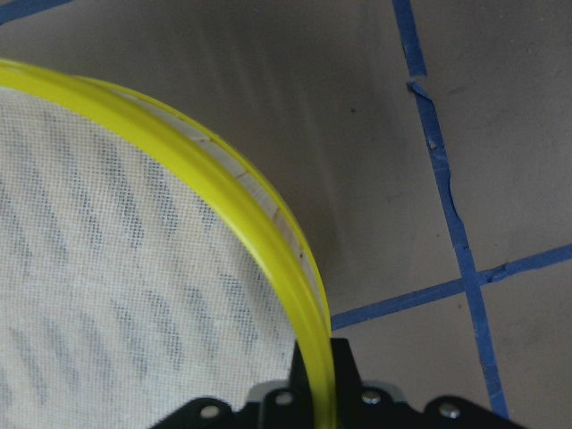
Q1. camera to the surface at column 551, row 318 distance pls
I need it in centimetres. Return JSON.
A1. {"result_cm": 27.3}

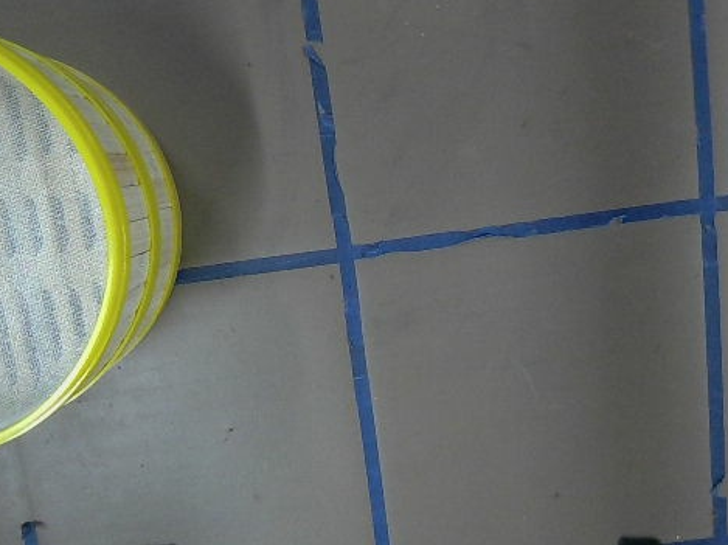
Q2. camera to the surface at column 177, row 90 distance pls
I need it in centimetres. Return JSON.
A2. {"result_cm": 45.4}

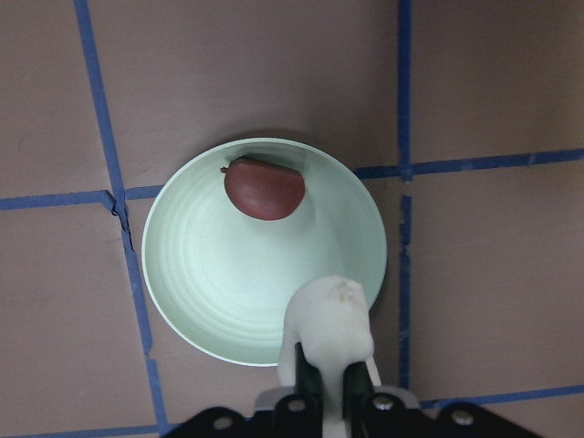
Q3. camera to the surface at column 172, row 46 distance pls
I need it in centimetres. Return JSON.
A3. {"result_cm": 32.2}

